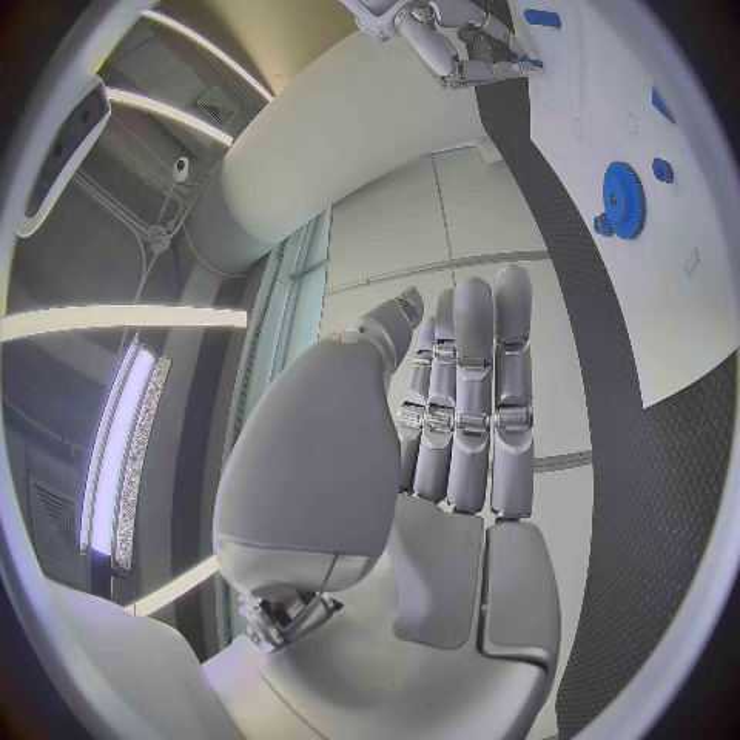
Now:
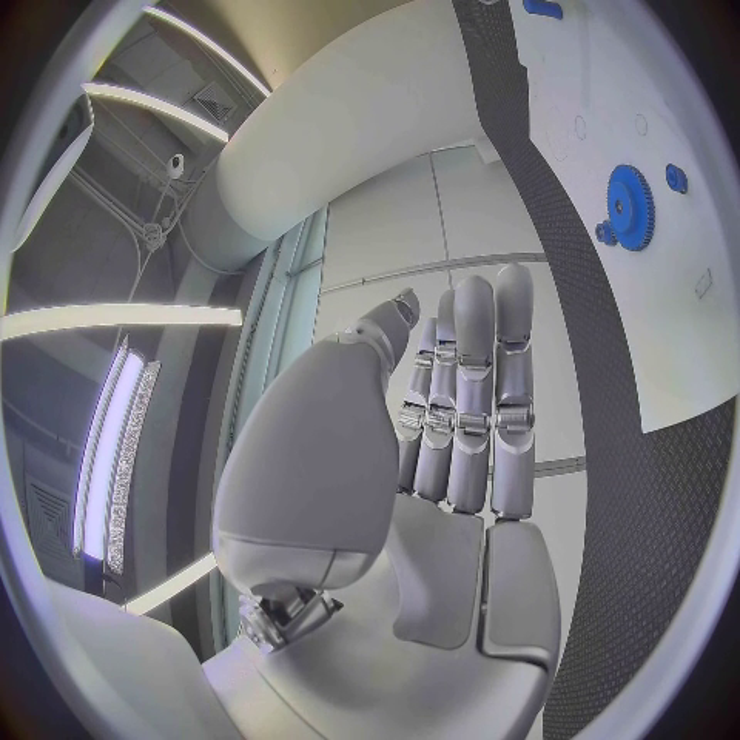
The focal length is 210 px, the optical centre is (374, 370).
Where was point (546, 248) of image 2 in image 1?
[548, 243]
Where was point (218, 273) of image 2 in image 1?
[222, 276]
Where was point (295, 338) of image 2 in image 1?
[299, 339]
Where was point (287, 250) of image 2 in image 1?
[290, 253]
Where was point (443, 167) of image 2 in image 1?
[445, 168]
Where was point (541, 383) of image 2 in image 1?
[545, 378]
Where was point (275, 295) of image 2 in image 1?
[279, 297]
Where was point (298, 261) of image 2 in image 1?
[301, 263]
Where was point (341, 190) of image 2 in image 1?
[345, 192]
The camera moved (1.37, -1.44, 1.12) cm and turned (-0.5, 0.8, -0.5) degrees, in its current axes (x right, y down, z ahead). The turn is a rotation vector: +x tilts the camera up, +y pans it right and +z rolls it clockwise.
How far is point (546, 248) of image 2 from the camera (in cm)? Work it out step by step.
Match in image 1: (548, 243)
Lens distortion: too large to triangulate
Depth by eye ≈ 26.6 cm
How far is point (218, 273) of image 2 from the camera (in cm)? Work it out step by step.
Match in image 1: (222, 276)
Lens distortion: too large to triangulate
Depth by eye ≈ 153.5 cm
